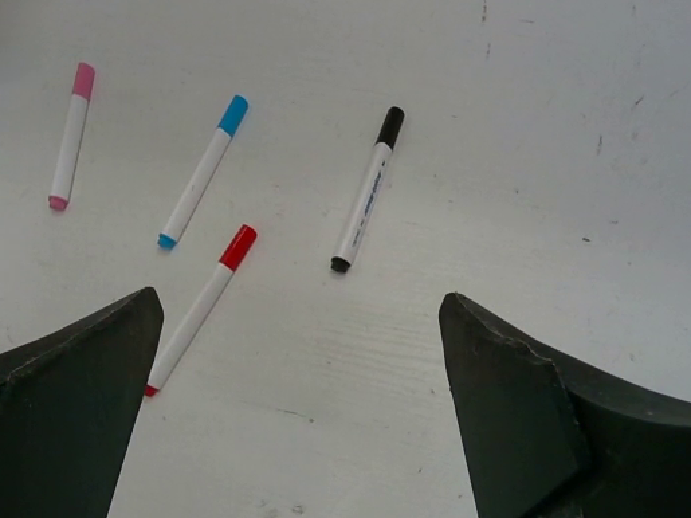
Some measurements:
If you stretched a string from the spot at (597, 298) straight to the spot at (659, 286), how long would it be? A rough figure will do.
From the spot at (597, 298) to the spot at (659, 286) it is 4 cm.
Next: the spot at (405, 105) or the spot at (379, 346), which is closer to the camera?
Looking at the spot at (405, 105) and the spot at (379, 346), what sits nearer the lens is the spot at (379, 346).
Report the depth value at the spot at (117, 294). A rough figure will do.
The range from the camera to the spot at (117, 294) is 34 cm.
Does the gap between the lens and the spot at (659, 286) exceed 14 cm?
Yes
Distance of the spot at (597, 298) from the lens? A rough figure will do.
Along the camera's viewing axis, the spot at (597, 298) is 32 cm out.
